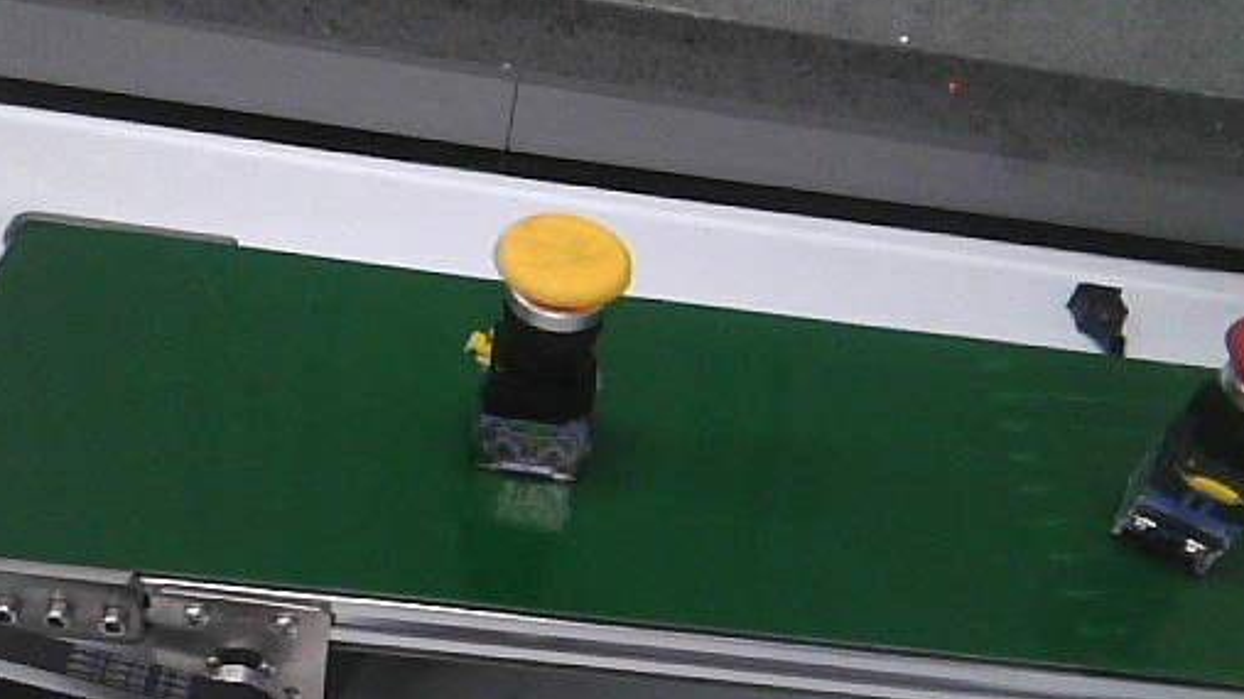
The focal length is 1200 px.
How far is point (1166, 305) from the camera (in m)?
0.602
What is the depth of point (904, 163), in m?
0.596
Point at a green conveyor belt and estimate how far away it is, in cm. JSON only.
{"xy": [158, 403], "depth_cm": 37.1}
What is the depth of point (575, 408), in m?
0.352
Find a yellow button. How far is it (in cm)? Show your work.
Pixel: (565, 263)
Edges: (496, 262), (629, 262)
Size in pixels = 629 - 496 = 133 px
Actual size ≈ 3.6 cm
Distance from the camera = focal length × actual size / size in pixels = 1200 × 3.6 / 133 = 32.5 cm
